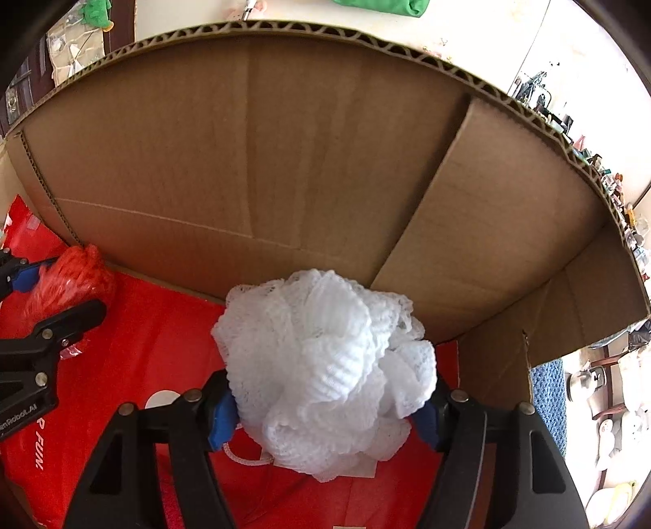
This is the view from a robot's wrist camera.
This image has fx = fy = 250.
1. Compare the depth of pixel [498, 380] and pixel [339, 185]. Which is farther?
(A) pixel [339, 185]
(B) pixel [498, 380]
B
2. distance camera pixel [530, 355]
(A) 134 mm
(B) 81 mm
B
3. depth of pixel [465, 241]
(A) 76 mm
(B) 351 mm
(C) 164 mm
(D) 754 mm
A
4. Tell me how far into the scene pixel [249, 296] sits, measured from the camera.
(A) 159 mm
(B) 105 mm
B
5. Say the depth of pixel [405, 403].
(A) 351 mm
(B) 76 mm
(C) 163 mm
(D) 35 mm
B
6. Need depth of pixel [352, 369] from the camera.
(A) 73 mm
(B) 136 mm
A
